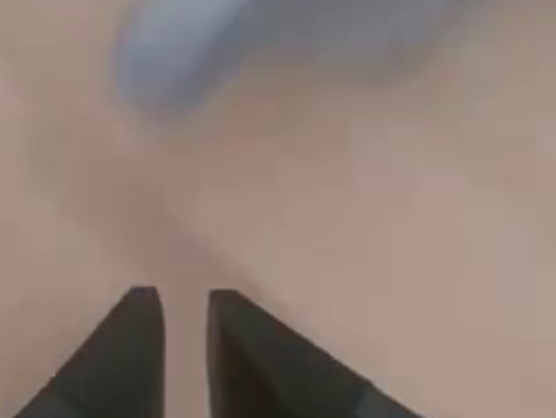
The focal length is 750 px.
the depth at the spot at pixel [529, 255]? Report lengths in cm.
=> 21.7 cm
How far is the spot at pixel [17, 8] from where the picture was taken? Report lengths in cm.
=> 20.2 cm
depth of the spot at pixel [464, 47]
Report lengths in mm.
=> 222 mm
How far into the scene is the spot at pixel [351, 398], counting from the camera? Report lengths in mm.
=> 75 mm
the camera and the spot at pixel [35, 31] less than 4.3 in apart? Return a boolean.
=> false
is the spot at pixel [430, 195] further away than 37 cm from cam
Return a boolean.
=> false
